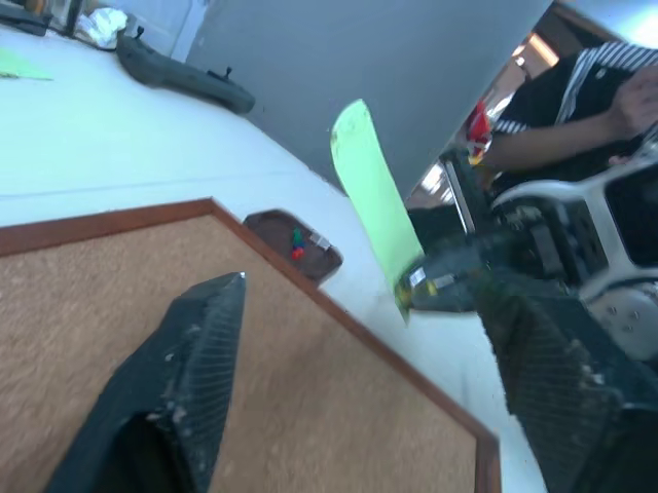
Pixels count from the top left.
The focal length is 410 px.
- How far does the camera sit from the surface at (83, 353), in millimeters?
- Approx. 171 mm.
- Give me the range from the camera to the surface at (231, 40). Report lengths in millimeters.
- Approx. 844 mm.
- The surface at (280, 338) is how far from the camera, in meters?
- Approx. 0.254 m.
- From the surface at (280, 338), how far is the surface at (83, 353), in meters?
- Approx. 0.112 m.
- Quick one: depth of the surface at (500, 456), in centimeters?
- Approx. 28.1 cm.
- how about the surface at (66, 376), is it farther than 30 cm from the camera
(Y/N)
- N.
